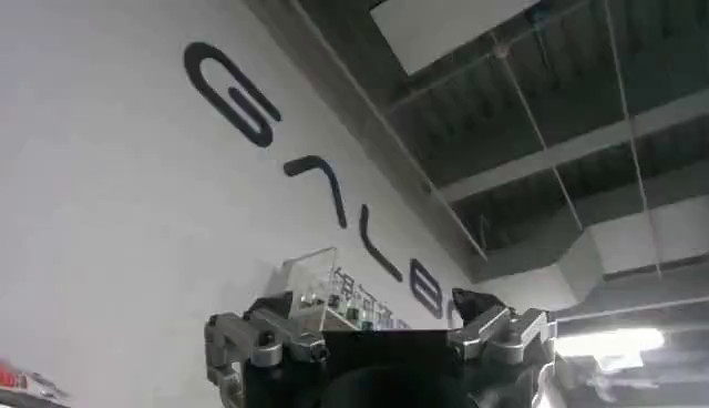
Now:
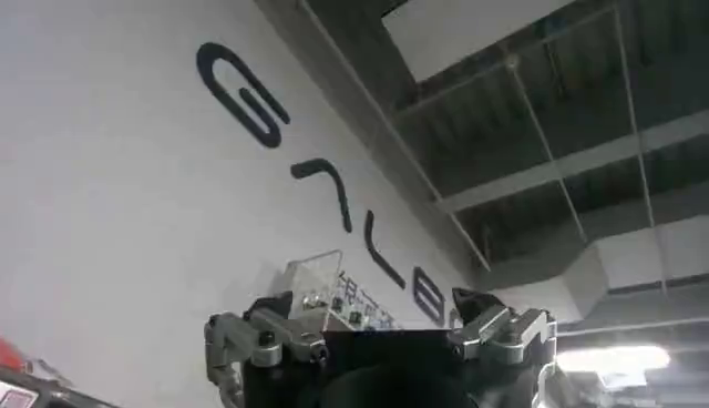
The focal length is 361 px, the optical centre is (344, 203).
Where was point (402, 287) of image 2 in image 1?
[399, 280]
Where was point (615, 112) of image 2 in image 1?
[606, 98]
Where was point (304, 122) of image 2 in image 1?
[295, 119]
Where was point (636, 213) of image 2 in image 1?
[630, 197]
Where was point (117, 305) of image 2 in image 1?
[113, 311]
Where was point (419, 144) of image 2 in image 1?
[412, 136]
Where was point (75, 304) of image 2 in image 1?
[71, 312]
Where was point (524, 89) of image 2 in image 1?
[515, 77]
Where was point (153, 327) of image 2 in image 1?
[150, 332]
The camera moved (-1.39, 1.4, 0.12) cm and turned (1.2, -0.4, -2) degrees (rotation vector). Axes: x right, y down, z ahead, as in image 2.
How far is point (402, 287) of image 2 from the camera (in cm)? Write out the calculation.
Same point in image 1: (399, 280)
Lens distortion: small
Without the rotation = (399, 280) rotated by (-1.2, 0.4, 2) degrees = (399, 290)
Shift in x = 399 - 402 = -3 px, too small to triangulate
Estimated depth ≈ 175.0 cm
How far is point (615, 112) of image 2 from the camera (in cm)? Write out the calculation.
Same point in image 1: (606, 98)
Lens distortion: small
Without the rotation = (606, 98) rotated by (-1.2, 0.4, 2) degrees = (612, 115)
Shift in x = 612 - 615 = -3 px, too small to triangulate
Estimated depth ≈ 189.2 cm
